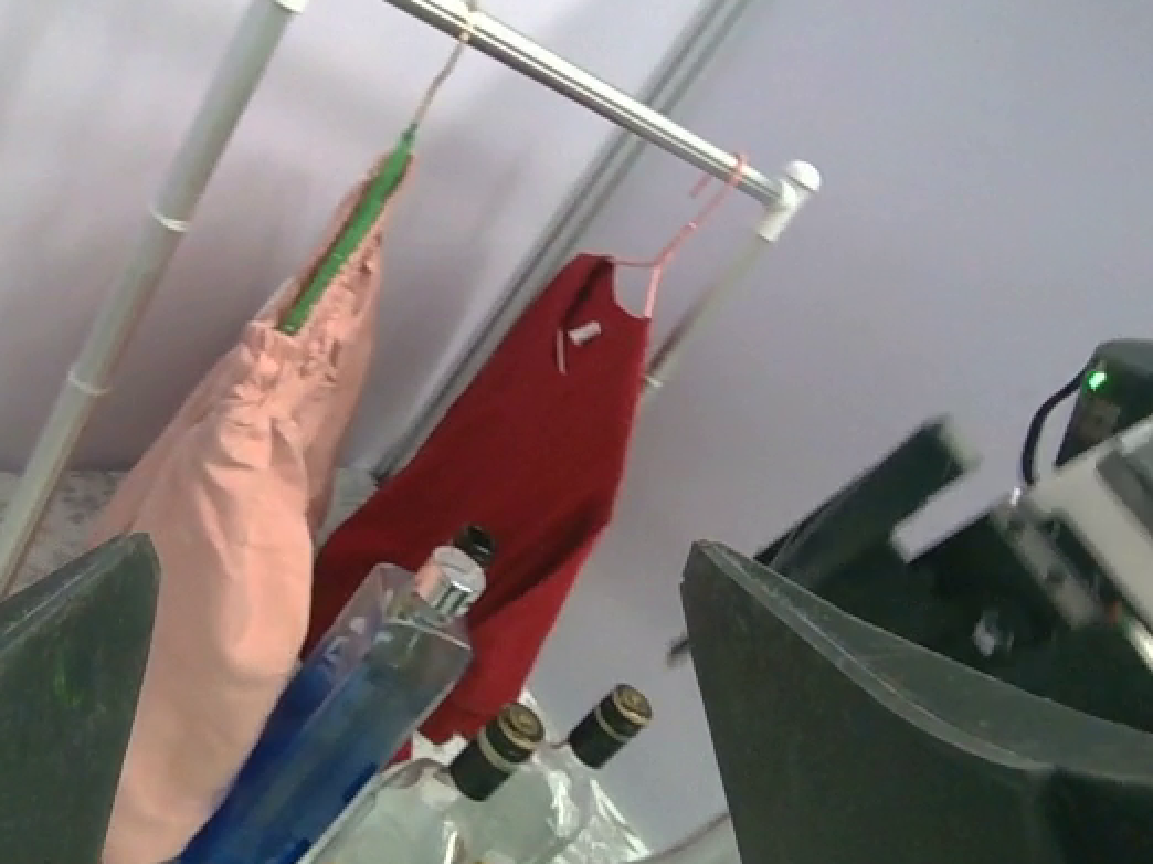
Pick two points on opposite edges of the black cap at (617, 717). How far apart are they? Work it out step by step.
Actual span ≈ 5.6 cm
Endpoints: (578, 757), (642, 693)
Apparent span = √((642 - 578)² + (757 - 693)²) = 91 px
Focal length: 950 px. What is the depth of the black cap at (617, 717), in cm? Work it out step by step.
Distance from the camera = focal length × actual span / apparent span = 950 × 5.6 / 91 = 58.5 cm
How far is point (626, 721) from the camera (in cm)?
57.5
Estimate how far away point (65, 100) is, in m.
0.640
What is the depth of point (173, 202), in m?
0.508
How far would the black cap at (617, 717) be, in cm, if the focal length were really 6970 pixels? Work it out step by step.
Distance from the camera = focal length × actual span / apparent span = 6970 × 5.6 / 91 = 428.9 cm
